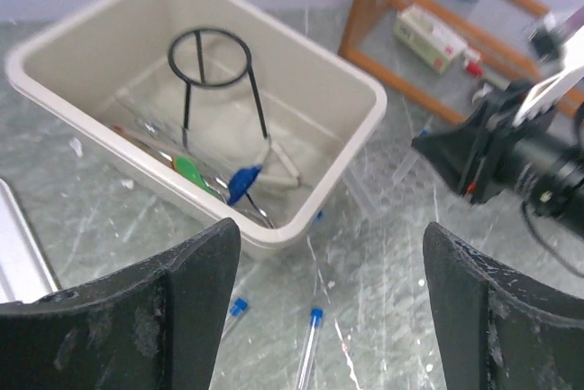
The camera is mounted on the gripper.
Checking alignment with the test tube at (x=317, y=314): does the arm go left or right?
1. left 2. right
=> 1
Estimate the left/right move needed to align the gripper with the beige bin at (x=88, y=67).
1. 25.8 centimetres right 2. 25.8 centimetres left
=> 2
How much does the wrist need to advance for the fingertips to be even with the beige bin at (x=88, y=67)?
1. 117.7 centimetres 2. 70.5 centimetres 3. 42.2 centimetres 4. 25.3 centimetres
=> 4
